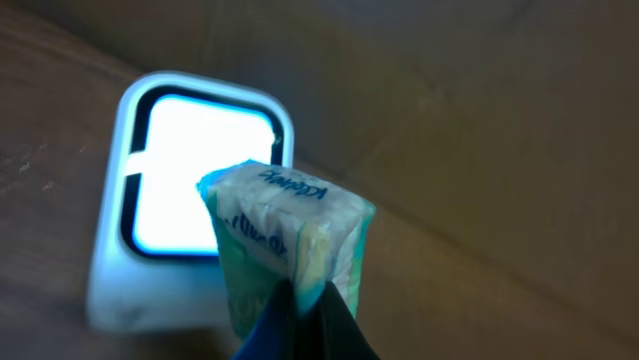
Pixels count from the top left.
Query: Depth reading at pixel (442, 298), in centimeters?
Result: ~28.2 cm.
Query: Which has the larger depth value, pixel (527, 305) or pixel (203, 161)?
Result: Pixel (527, 305).
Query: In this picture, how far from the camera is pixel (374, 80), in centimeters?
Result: ~21.2 cm.
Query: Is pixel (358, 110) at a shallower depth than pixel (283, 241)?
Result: No.
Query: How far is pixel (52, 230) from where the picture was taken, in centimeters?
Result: ~18.1 cm.
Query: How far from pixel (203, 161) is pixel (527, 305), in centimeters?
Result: ~34.6 cm.
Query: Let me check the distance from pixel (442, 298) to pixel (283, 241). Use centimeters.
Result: ~24.7 cm.
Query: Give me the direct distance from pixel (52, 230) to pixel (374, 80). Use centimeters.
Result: ~21.2 cm.
